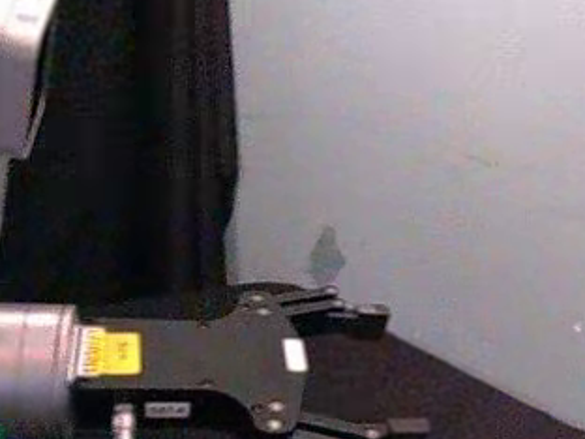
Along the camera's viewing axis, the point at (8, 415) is 0.30 metres out.
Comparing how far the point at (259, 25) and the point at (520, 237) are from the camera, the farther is the point at (259, 25).
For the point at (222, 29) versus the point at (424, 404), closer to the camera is the point at (424, 404).
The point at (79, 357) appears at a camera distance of 0.31 metres.
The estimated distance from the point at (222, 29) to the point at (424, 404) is 0.55 metres.
